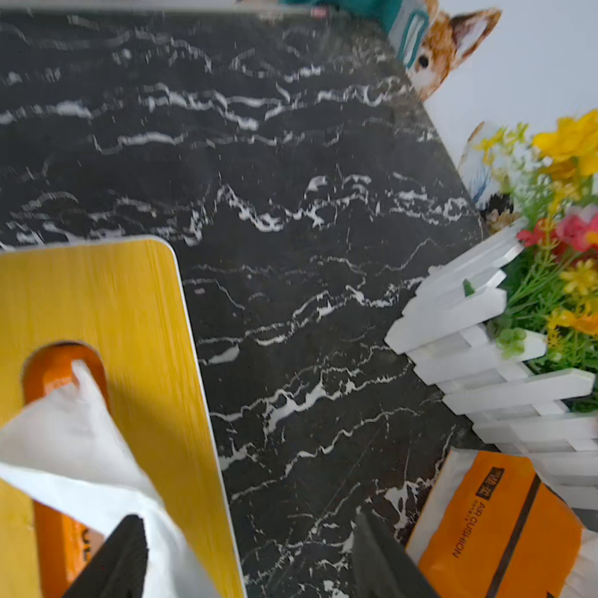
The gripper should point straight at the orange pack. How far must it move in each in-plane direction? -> 155 mm right, 145 mm down
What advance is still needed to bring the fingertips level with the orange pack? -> 94 mm
